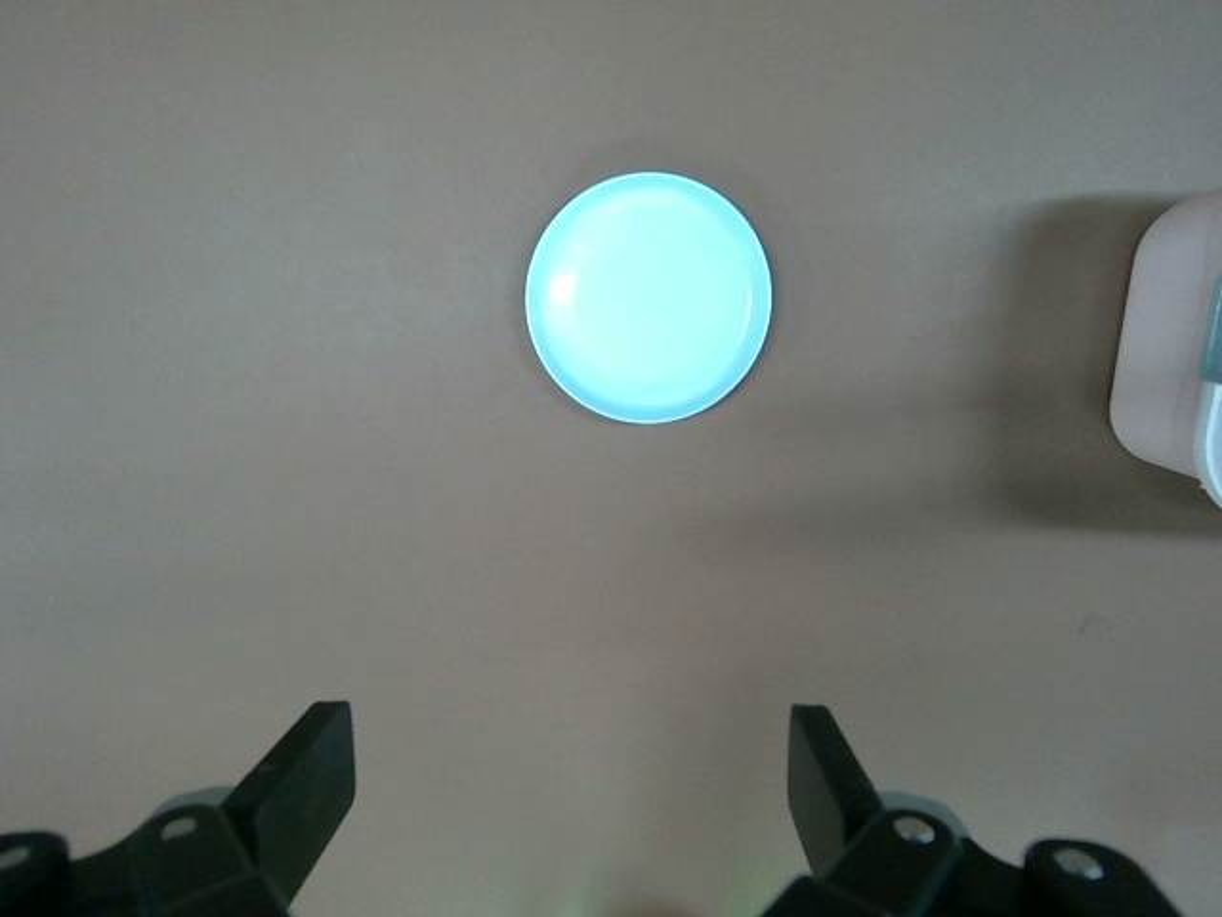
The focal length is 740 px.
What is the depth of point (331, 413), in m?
0.604
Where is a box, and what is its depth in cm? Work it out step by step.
Position in the image: (1163, 365)
Edges: (1166, 214), (1166, 465)
Span in the image = 465 - 214 = 251 px
True span ≈ 17.6 cm
Depth = focal length * true span / span in the image = 740 * 17.6 / 251 = 51.9 cm
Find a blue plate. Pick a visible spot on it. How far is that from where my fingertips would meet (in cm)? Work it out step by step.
Where the fingertips would meet: pixel (570, 746), depth ≈ 16.4 cm
Blue plate: pixel (650, 298), depth ≈ 57.4 cm
Forward = object depth - fingertip depth = 57.4 - 16.4 = 41.0 cm
Right of the fingertips ≈ 3.6 cm
Down from the fingertips ≈ -19.2 cm
Distance = sqrt(forward^2 + right^2 + down^2) = sqrt(41.0^2 + 3.6^2 + (-19.2)^2) = 45.4 cm
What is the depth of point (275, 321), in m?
0.593
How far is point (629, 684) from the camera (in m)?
0.635
